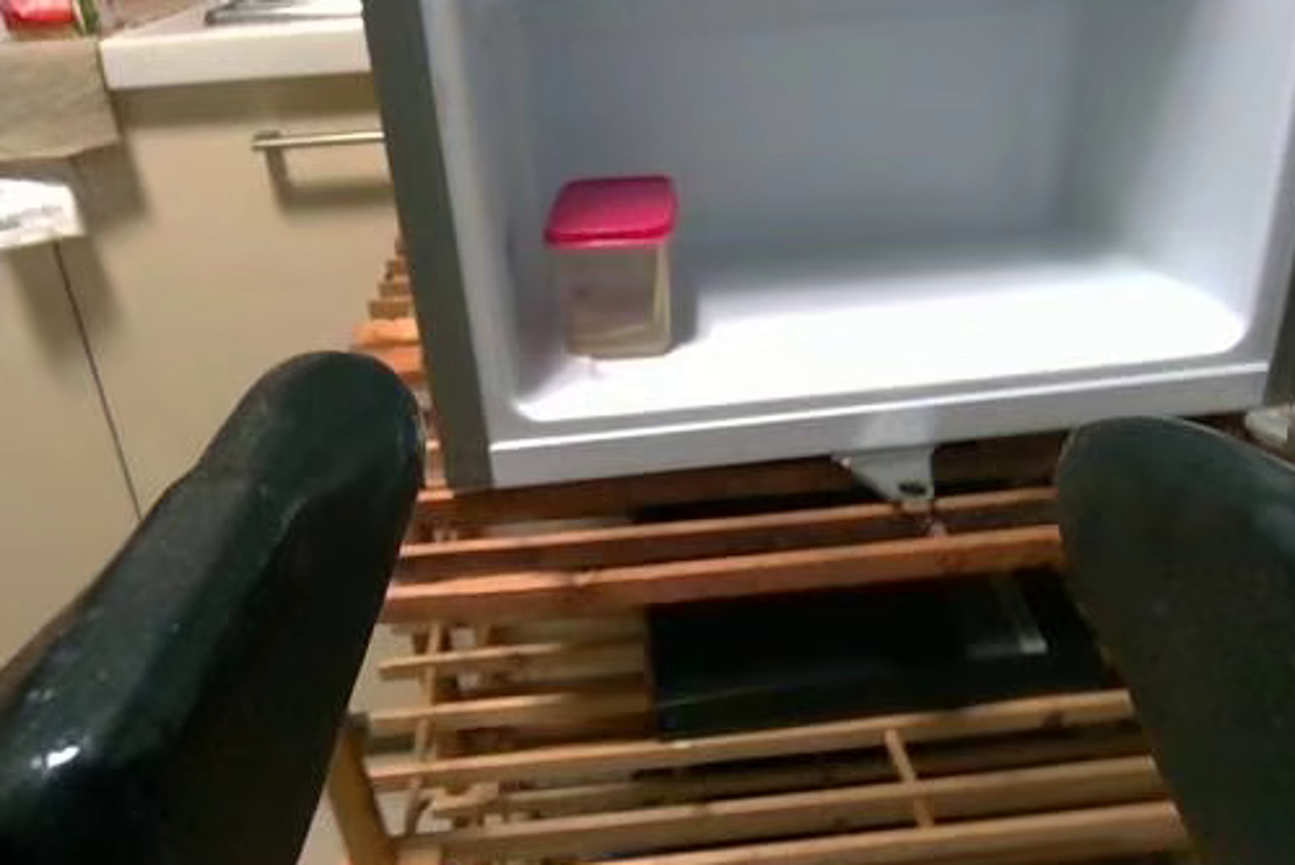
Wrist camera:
**would the container be more than 9 cm across
True or false?**
false

**How far does the container lie from the point of view of this shot?**
50.2 cm

